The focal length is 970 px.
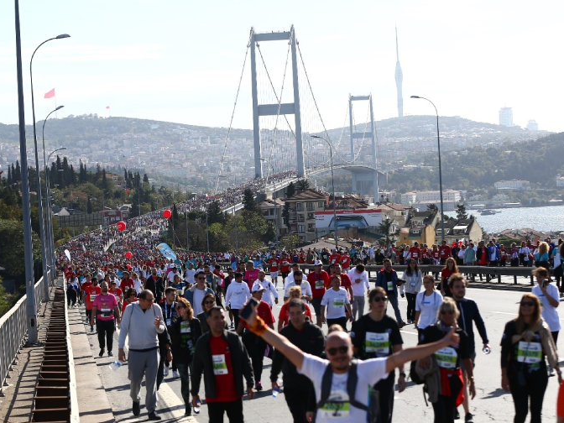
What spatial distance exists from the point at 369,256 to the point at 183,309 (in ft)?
105

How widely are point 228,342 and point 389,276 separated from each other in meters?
9.34

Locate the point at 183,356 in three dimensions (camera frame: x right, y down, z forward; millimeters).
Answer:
(-1111, 1631, 10958)

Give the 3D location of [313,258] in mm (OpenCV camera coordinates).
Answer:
(1265, 1874, 39171)

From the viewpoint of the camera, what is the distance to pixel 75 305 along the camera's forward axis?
3458 centimetres

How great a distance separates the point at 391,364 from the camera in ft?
17.6

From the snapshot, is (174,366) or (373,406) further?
(174,366)

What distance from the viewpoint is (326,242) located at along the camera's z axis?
7016cm

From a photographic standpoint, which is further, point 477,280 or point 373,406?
point 477,280

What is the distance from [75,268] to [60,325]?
26316 millimetres

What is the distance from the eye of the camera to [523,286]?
27.0m

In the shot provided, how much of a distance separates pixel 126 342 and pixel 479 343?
7.70 m

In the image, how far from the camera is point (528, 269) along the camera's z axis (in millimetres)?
26680

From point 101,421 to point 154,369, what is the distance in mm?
818

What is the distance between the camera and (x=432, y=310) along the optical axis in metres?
10.8

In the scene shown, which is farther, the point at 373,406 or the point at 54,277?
the point at 54,277

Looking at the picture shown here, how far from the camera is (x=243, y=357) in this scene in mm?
8231

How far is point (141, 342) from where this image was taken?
36.0 feet

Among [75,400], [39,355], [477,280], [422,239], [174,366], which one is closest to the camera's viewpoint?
[75,400]

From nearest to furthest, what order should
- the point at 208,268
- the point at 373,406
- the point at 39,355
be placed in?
the point at 373,406 → the point at 39,355 → the point at 208,268

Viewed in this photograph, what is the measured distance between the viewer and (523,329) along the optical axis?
790 cm

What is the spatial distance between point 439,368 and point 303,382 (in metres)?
1.13

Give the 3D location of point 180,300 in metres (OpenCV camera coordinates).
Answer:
(-1.13, 0.99, 10.80)
